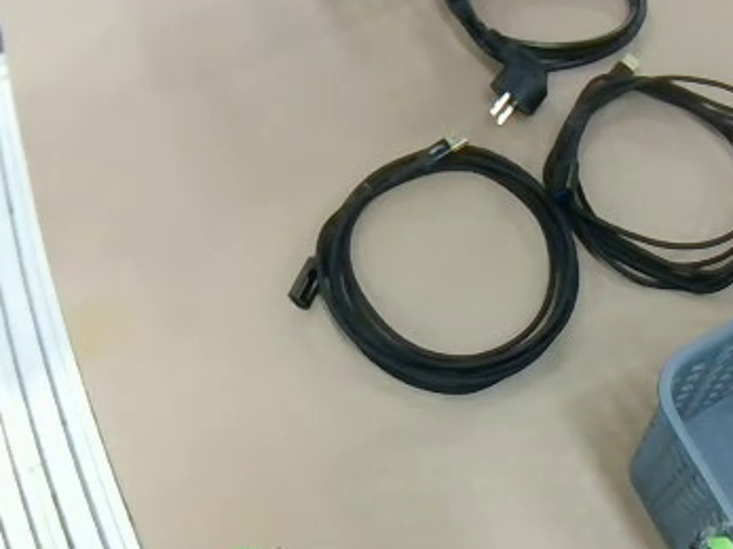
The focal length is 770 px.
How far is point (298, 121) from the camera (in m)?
0.53
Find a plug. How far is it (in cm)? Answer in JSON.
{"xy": [522, 83], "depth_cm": 50.2}
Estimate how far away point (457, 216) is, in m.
0.50
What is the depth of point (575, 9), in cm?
57.7
